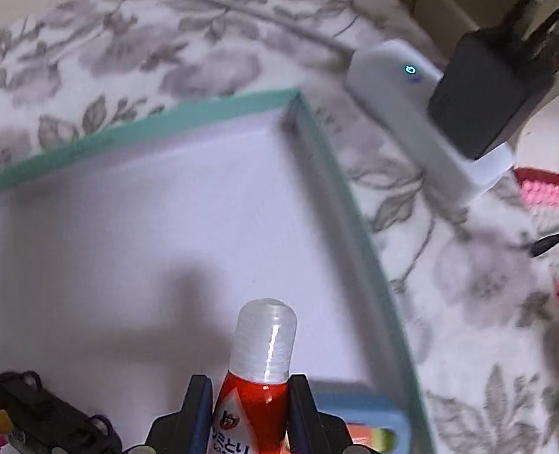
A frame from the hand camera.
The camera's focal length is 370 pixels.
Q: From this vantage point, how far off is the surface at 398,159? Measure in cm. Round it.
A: Depth: 21 cm.
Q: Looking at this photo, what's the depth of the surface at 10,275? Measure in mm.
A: The camera is 163 mm from the surface at 10,275.
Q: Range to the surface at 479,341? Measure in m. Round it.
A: Estimated at 0.17 m.
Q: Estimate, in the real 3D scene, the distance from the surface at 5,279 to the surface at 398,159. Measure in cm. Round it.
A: Somewhere around 24 cm.
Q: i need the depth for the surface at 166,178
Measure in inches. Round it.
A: Roughly 8 in from the viewpoint.
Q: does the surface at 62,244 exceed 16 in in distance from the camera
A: no
